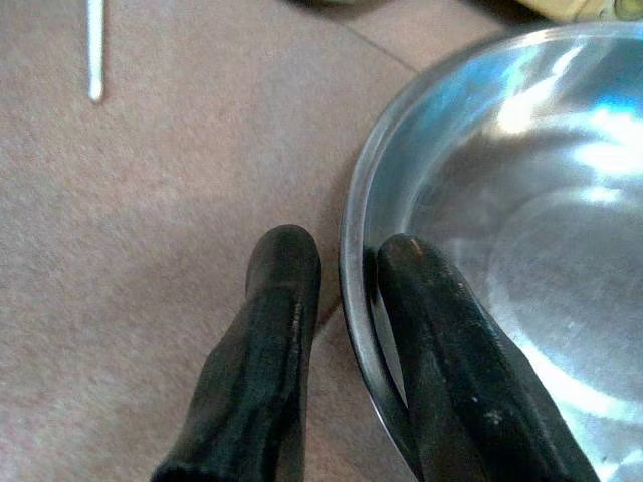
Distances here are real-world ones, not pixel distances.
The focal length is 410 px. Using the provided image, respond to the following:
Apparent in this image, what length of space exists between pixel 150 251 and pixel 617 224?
0.486ft

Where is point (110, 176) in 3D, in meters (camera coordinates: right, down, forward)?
(-0.065, -0.020, 0.122)

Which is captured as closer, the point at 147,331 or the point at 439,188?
the point at 147,331

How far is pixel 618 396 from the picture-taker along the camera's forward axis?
108mm

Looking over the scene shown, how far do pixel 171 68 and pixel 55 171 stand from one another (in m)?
0.060

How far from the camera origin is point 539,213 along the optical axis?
0.136m

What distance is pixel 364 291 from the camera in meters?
0.094

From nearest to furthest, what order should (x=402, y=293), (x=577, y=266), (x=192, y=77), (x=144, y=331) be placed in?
(x=402, y=293) < (x=144, y=331) < (x=577, y=266) < (x=192, y=77)

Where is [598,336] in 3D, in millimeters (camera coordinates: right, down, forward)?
(78, 27, 115)

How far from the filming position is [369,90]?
0.576ft

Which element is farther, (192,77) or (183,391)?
(192,77)

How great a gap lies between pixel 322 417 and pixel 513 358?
5.4 centimetres

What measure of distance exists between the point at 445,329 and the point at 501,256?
0.072 m

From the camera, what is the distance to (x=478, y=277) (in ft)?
0.402

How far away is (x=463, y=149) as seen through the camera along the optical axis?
0.451ft

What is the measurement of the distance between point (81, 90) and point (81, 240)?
5.9 centimetres

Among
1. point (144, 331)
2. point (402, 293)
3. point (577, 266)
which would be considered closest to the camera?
point (402, 293)

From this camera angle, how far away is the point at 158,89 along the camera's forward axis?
0.145 metres

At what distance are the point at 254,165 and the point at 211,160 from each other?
0.014 meters

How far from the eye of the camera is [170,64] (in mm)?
153

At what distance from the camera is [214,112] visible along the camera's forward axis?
0.146 meters

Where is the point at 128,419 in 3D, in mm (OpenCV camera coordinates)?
(-45, 41, 91)

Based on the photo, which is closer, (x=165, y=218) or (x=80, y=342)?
(x=80, y=342)
